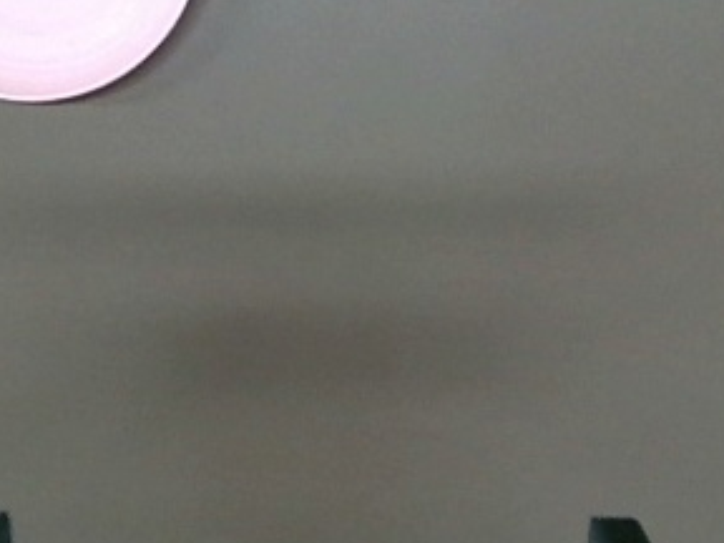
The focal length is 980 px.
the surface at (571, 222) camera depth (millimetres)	593
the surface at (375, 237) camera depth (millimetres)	591
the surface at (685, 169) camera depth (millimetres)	586
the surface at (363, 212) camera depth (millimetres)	587
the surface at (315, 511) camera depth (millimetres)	636
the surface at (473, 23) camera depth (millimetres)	559
